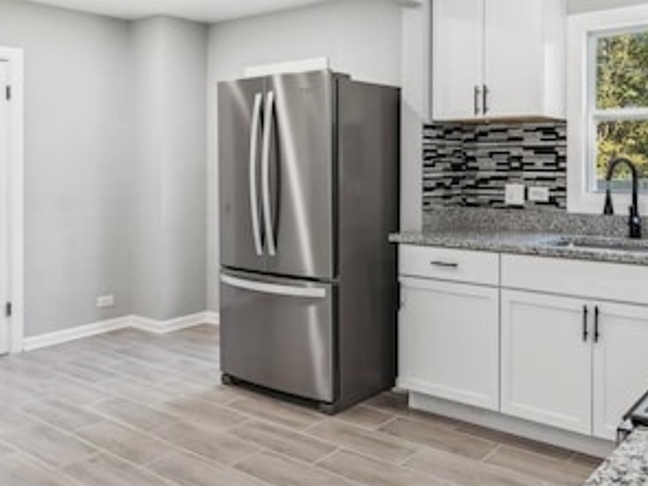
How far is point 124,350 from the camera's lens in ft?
16.4

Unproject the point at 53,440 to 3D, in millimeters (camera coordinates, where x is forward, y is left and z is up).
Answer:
(3452, 1205, -893)

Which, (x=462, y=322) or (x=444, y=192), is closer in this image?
(x=462, y=322)

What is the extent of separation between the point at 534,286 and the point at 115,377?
2.72 metres

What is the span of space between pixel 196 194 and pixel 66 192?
3.02 ft

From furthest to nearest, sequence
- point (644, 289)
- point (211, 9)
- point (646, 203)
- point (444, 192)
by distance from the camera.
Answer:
point (211, 9) → point (444, 192) → point (646, 203) → point (644, 289)

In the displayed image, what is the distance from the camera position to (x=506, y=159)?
3.63 m

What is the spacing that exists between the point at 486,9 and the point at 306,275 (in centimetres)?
172

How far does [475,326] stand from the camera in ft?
10.3

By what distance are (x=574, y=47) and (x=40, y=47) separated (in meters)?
3.80

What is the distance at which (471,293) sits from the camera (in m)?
3.14

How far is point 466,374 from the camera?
319cm

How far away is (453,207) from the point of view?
3.85 m

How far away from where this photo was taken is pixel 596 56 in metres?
3.23

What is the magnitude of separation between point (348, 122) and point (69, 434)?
2015mm

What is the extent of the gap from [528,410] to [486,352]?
0.32 meters

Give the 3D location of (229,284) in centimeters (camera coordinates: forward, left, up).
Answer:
(399, 51, -22)

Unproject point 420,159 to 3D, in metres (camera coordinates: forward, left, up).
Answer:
(3.68, -0.57, 0.48)

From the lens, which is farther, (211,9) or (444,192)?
(211,9)

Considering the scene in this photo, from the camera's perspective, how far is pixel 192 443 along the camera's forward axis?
3.29 m

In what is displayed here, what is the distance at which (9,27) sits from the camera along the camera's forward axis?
15.9 ft

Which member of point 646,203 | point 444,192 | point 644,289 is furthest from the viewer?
point 444,192

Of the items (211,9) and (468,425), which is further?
(211,9)
